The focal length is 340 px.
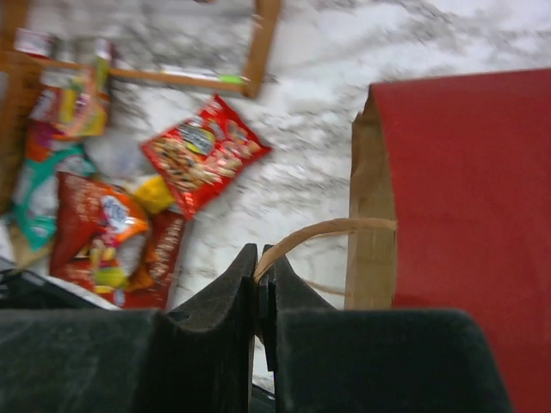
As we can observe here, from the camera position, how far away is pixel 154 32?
500 millimetres

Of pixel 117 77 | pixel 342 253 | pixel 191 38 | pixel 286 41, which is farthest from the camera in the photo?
pixel 117 77

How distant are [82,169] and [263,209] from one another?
11.49 inches

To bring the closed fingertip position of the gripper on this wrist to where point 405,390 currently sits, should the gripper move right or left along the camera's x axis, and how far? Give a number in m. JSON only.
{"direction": "right", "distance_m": 0.018}

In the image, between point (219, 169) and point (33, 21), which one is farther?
point (33, 21)

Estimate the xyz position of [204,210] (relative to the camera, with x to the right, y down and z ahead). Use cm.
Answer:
(-9.8, 0.3, 45.7)

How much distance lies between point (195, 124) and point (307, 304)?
379 millimetres

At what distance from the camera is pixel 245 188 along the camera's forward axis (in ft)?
1.441

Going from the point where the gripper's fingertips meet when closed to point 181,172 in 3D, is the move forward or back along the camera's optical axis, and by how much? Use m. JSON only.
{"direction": "forward", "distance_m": 0.255}

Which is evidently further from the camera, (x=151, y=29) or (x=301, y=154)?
(x=151, y=29)

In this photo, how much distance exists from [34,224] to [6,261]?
0.136 m

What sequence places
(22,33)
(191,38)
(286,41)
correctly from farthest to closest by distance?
(22,33)
(191,38)
(286,41)

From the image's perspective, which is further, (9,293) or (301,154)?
(9,293)

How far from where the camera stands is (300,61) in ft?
1.389

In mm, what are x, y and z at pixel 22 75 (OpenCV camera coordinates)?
(-349, -182, 459)

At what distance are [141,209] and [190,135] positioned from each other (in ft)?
0.347

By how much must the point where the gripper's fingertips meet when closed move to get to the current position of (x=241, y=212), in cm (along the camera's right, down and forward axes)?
(-3.9, -1.3, 29.0)

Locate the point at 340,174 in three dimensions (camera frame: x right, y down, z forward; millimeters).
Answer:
(75, -40, 400)

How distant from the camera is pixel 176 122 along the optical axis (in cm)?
48.0

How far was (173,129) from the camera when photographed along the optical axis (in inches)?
16.23

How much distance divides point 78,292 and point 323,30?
0.520 meters

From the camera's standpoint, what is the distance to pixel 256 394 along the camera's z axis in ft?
1.369

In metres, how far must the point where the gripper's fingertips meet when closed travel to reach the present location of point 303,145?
0.286

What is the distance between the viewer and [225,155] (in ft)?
1.326

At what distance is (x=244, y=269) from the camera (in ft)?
0.357

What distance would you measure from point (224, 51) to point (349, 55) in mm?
171

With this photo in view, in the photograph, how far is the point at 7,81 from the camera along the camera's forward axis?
0.431 metres
